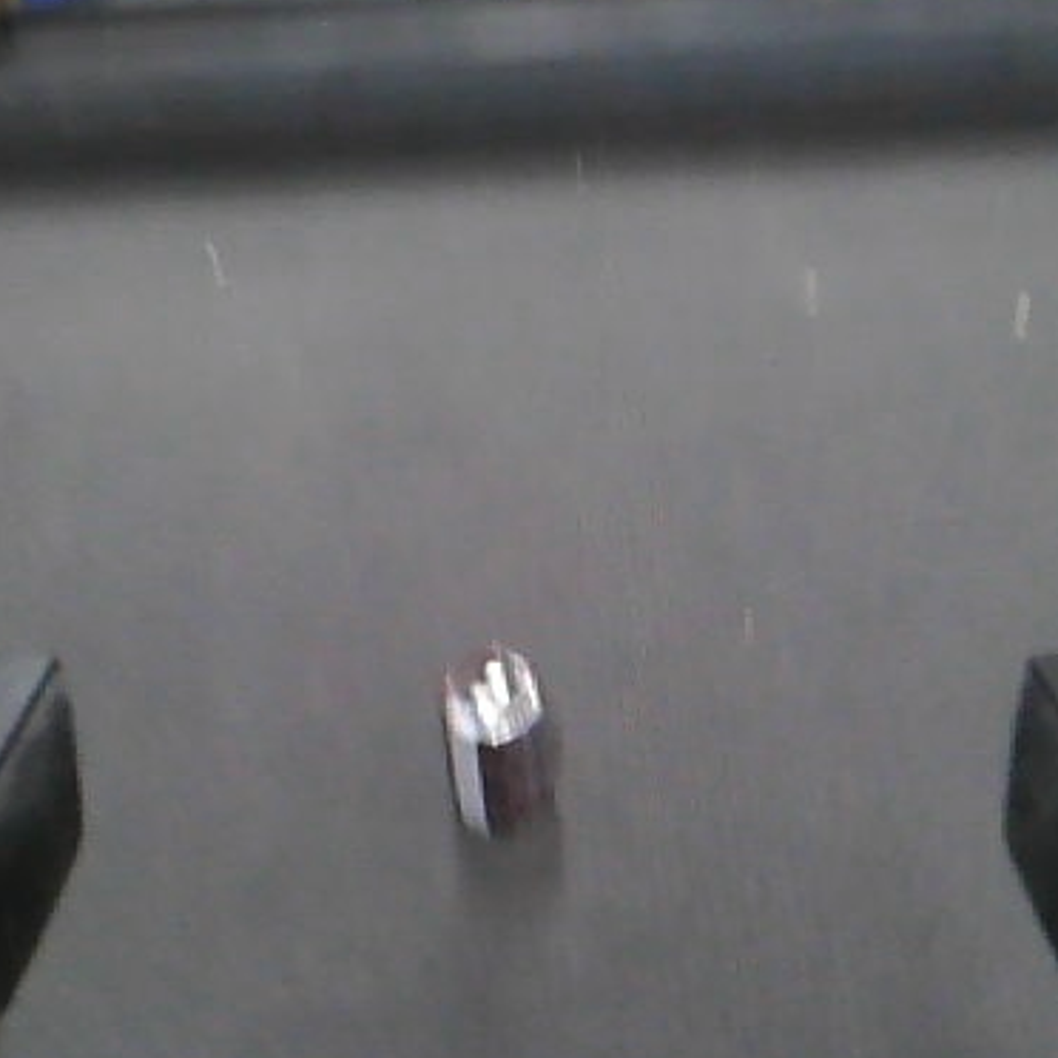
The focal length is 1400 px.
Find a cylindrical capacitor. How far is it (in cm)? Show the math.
Pixel: (496, 723)
Edges: (489, 650), (511, 828)
Apparent size = √((511 - 489)² + (828 - 650)²) = 179 px
Actual size ≈ 5.1 cm
Distance from the camera = focal length × actual size / apparent size = 1400 × 5.1 / 179 = 39.9 cm
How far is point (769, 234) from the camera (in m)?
0.723
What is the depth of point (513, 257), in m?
0.720
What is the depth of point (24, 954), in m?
0.105
